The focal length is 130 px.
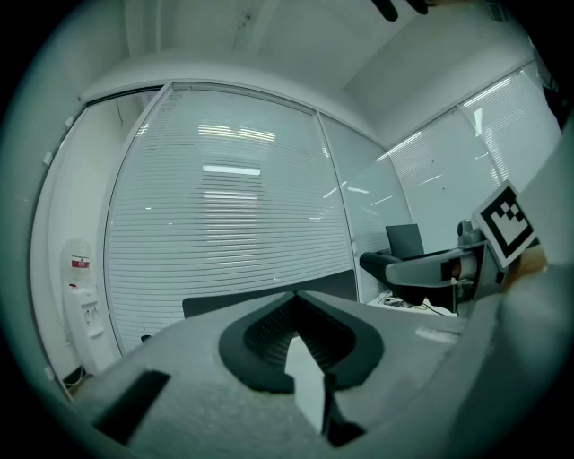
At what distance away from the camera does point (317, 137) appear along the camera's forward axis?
89.9cm

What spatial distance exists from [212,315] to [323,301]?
0.242 ft

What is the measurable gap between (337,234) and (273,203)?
39.5 centimetres

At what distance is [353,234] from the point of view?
79.6 cm

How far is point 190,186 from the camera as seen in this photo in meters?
0.48

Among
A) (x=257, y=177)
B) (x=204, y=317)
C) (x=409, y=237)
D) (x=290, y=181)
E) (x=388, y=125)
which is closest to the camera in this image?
(x=204, y=317)

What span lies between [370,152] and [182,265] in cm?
179.3

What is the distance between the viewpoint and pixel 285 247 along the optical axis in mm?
590

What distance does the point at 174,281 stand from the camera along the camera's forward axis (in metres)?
0.38

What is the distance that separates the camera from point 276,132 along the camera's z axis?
2.445 feet

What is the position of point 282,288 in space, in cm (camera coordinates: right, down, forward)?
(-3.3, 24.8, 51.0)

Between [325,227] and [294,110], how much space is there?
964 millimetres

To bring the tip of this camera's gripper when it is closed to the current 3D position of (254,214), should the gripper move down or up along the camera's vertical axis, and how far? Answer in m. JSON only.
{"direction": "up", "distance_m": 0.102}

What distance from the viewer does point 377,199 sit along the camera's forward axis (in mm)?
1040

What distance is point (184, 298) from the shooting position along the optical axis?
1.240 ft

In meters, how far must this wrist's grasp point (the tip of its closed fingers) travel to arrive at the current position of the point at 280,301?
0.03

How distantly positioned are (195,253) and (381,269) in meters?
0.55

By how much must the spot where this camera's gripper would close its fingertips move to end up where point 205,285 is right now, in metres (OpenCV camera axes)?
(-0.317, 0.165, 0.315)

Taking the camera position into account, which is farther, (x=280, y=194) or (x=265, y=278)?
(x=280, y=194)

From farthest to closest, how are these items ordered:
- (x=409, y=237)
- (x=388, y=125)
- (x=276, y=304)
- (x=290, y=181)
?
1. (x=388, y=125)
2. (x=409, y=237)
3. (x=290, y=181)
4. (x=276, y=304)

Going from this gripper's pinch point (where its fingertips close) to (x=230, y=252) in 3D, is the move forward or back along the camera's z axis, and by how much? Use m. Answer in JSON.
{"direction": "forward", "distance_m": 0.381}

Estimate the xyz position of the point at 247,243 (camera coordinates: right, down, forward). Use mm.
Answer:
(-170, 70, 528)

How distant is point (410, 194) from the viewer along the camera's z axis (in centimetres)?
133.9

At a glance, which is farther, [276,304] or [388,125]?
[388,125]

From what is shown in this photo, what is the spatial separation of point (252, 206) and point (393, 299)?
88.2 cm

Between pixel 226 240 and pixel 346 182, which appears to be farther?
pixel 346 182

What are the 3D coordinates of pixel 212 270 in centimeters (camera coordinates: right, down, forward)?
(-29.0, 16.5, 44.8)
